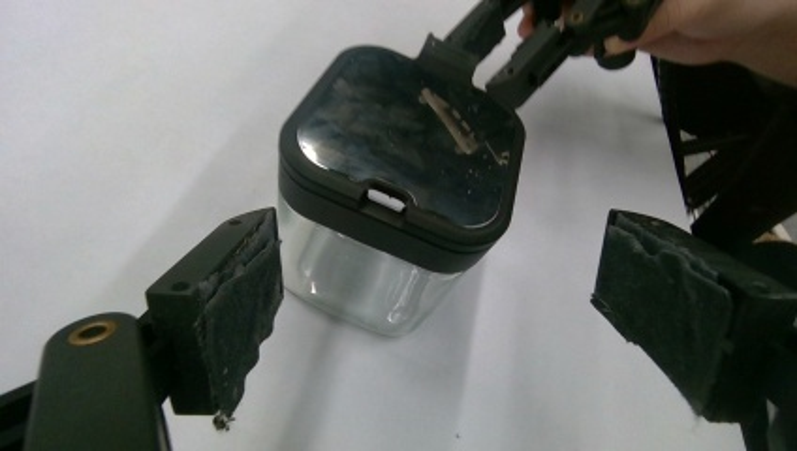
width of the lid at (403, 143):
7 centimeters
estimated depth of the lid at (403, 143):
13 centimeters
